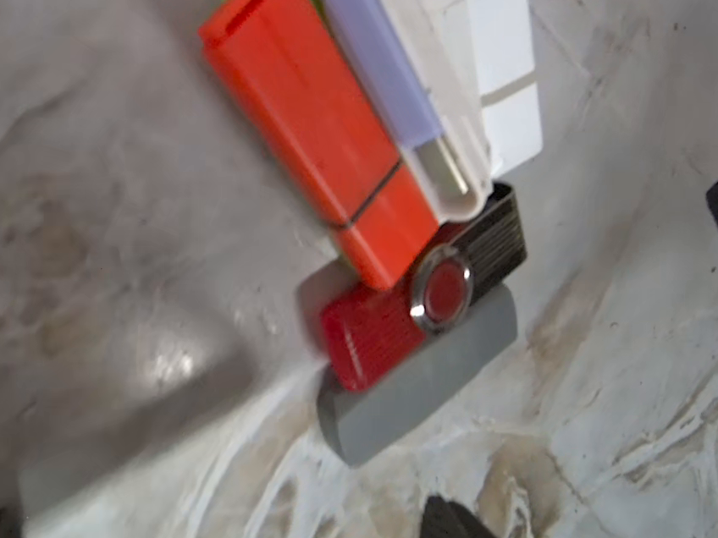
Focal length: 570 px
Which is farther from the spot the photo was taken from, the spot at pixel (399, 391) or the spot at pixel (267, 198)?

the spot at pixel (399, 391)

How long would a straight line from the spot at pixel (263, 507) to the spot at pixel (139, 75) be? Round it. Don't use digits.

eight centimetres

What's the depth of the spot at pixel (183, 454) in this frame? Round it. Don't use digits.

ten centimetres

The spot at pixel (139, 75) is how far from the camera? Round it. Don't use digits.

eight centimetres

Give me the depth of the spot at pixel (263, 507). Round it. Don't use digits.

twelve centimetres

Find the depth of the spot at pixel (125, 15). Round it. Don't use digits.

eight centimetres

